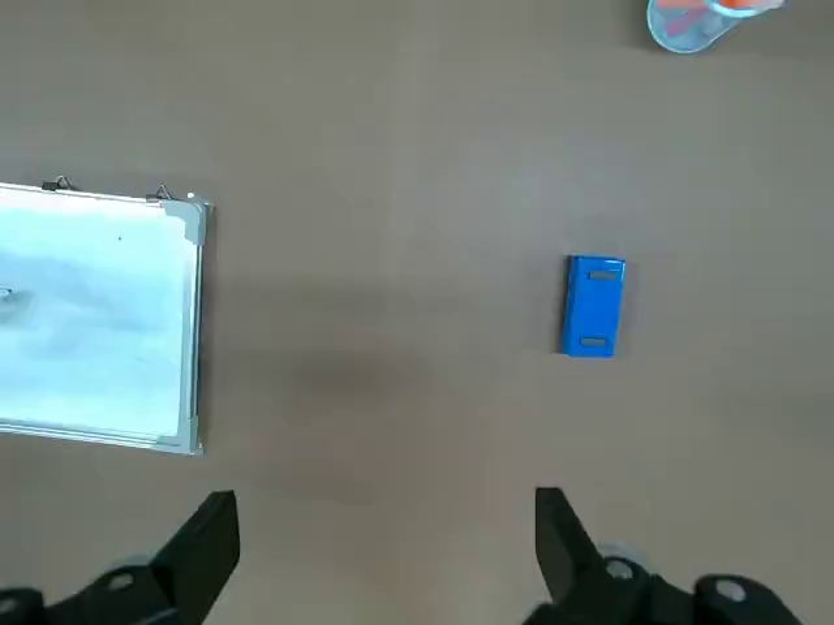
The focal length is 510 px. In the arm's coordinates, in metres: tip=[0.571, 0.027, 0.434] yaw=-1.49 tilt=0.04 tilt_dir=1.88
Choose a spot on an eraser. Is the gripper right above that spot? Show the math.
Eraser: at (593, 306)
Spot straight below the gripper: (428, 315)
Gap right in the picture ≈ 0.176 m
Gap up in the picture ≈ 0.014 m
Picture right, in the arm's axes = (cos(yaw), sin(yaw)) = (cos(-1.49), sin(-1.49)) = (0.081, -0.997)
Picture up, in the arm's axes = (-sin(yaw), cos(yaw)) = (0.997, 0.081)
Move = gap right · picture right + gap up · picture up = 0.176 · (0.081, -0.997) + 0.014 · (0.997, 0.081) = (0.028, -0.174) m
Target = tip + move = (0.571, 0.027) + (0.028, -0.174) = (0.599, -0.147) m
Distance to move = √(0.028² + (-0.174)²) = 0.176 m
Lined up (within 0.02 m)? 0.176 ≥ 0.02, so no
